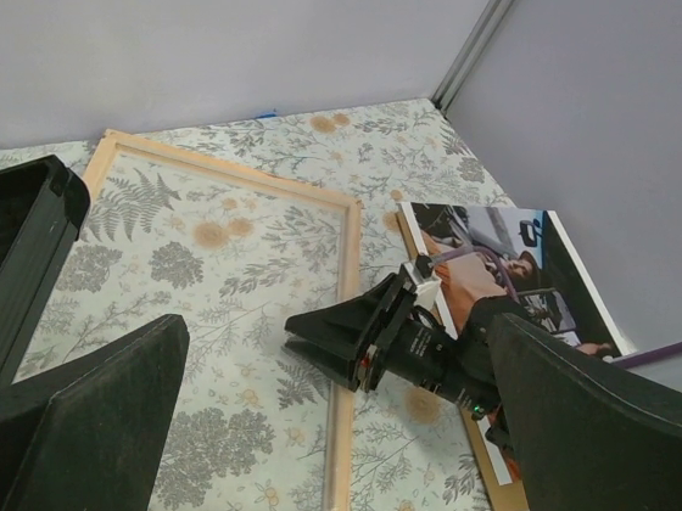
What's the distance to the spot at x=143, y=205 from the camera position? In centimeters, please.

61.9 centimeters

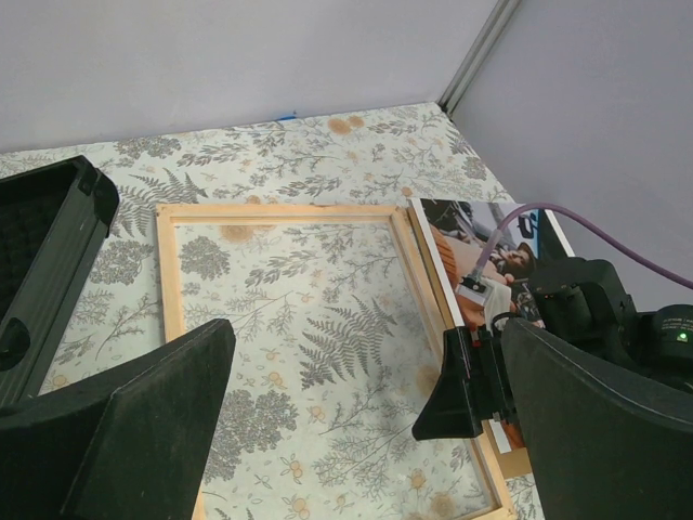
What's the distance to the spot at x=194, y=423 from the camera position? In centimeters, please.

11.7 centimeters

